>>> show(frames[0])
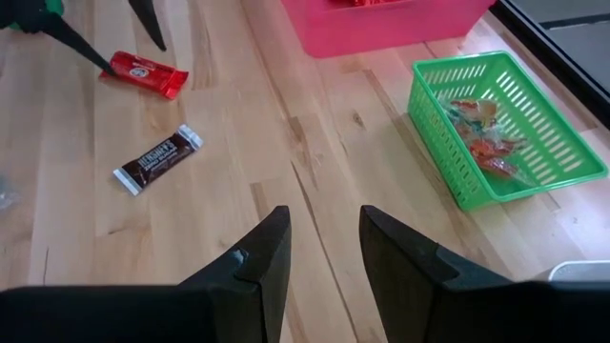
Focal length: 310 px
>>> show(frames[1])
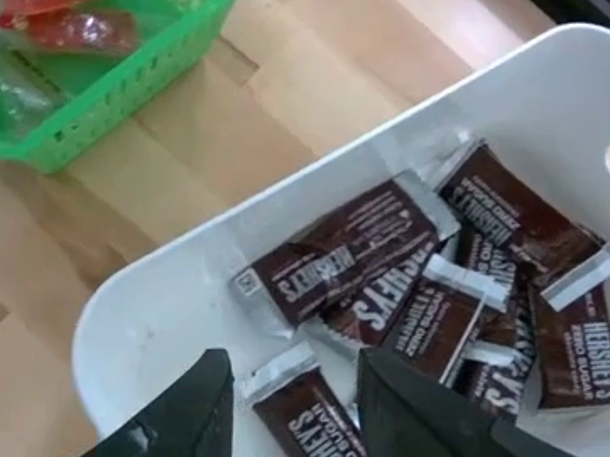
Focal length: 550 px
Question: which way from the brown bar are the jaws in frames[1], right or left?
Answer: Left.

